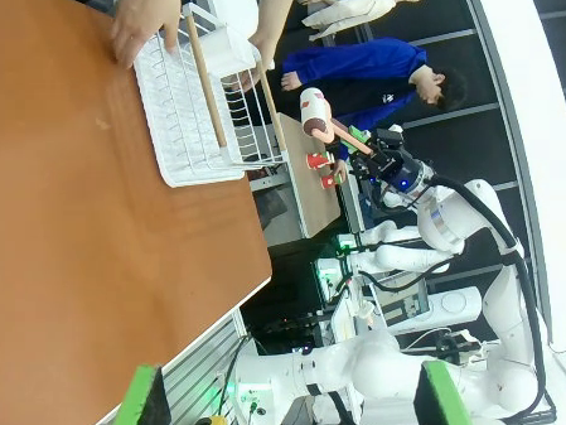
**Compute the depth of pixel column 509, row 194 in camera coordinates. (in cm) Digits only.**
351.0

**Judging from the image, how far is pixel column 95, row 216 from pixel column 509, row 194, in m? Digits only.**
3.648

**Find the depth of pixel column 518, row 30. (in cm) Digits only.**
315.9

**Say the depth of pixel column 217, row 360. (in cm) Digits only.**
98.5

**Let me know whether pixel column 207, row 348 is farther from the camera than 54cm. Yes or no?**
Yes

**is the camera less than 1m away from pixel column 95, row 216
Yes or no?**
Yes

